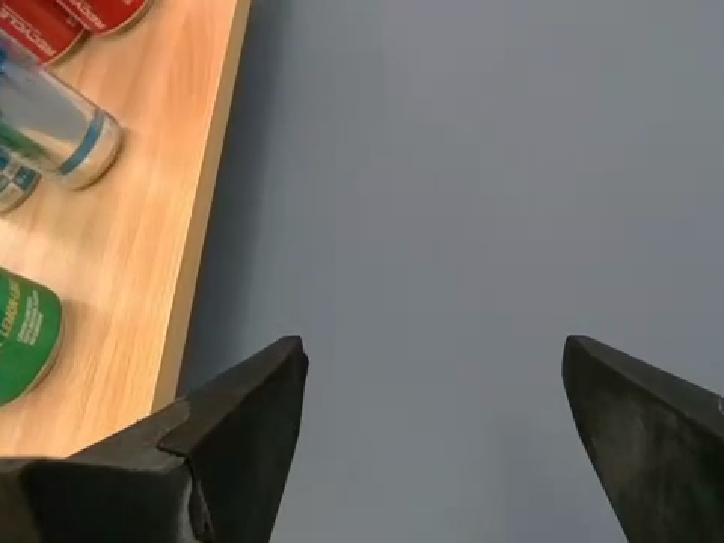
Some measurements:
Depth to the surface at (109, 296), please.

248 mm

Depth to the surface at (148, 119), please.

316 mm

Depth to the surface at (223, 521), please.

69 mm

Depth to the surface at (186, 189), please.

268 mm

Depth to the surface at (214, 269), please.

291 mm

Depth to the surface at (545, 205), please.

218 mm

